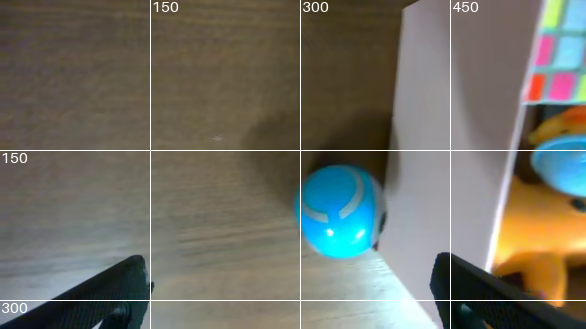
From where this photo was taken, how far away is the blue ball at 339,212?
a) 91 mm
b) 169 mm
b

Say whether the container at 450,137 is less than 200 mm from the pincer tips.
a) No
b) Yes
b

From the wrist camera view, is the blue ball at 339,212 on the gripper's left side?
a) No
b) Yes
a

